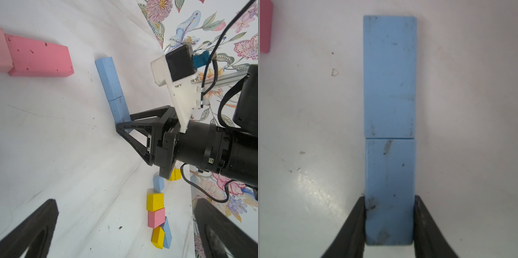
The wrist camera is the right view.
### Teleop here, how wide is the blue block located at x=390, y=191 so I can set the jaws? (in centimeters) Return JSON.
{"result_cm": 2.8}

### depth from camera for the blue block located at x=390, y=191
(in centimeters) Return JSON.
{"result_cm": 8.3}

